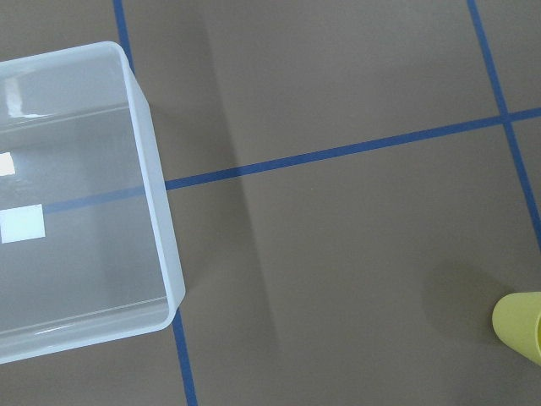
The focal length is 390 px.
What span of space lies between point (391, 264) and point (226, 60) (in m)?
0.279

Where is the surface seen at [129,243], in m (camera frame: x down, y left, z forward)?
(0.039, 0.145, 0.405)

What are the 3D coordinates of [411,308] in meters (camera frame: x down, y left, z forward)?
(0.105, -0.143, 0.401)

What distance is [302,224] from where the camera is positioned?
0.409 meters

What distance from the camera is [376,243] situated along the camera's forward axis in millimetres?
408

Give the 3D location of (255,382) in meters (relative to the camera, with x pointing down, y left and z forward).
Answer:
(0.177, 0.015, 0.392)

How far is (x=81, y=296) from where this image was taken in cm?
39.9

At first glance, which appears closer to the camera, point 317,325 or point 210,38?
point 317,325

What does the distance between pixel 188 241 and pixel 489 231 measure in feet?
1.027

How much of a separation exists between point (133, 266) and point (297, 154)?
206 millimetres

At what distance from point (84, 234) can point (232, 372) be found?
20.7cm

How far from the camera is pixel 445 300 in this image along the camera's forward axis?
40.2cm

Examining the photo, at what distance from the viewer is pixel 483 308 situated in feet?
1.317

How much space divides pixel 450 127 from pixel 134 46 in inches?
13.85

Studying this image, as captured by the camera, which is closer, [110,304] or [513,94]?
[110,304]

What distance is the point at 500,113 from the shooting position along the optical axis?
0.422 metres

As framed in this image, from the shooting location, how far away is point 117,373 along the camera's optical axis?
15.41 inches

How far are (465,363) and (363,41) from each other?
13.92 inches

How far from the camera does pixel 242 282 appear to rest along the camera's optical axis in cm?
40.3

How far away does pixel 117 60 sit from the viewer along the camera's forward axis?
0.336 meters

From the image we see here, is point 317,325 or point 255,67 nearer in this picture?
point 317,325
